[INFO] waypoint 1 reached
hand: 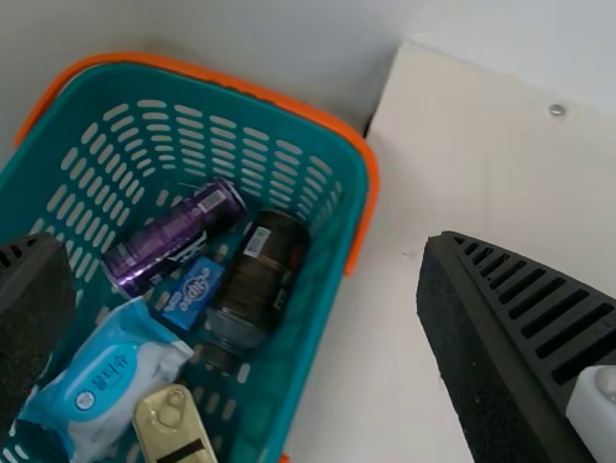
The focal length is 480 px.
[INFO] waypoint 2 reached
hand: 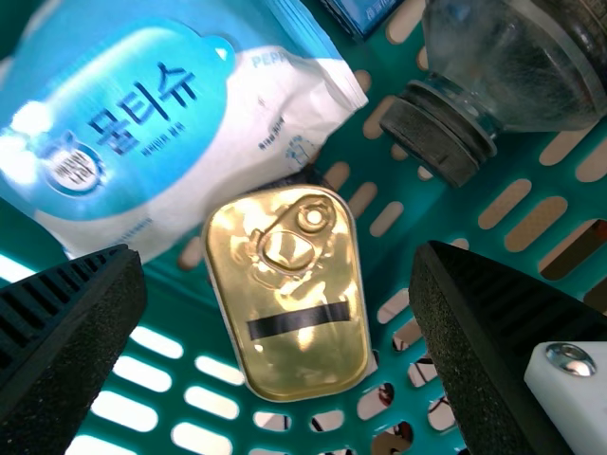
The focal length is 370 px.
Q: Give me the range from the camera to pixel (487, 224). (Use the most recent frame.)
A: Approximately 15.3 centimetres
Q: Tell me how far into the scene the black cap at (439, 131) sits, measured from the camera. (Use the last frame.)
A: Approximately 12.3 centimetres
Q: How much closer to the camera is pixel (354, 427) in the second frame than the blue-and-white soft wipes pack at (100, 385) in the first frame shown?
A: 28.3 centimetres
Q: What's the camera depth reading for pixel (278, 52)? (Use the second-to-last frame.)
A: Approximately 57.0 centimetres
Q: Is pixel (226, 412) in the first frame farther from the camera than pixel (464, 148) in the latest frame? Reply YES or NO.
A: YES
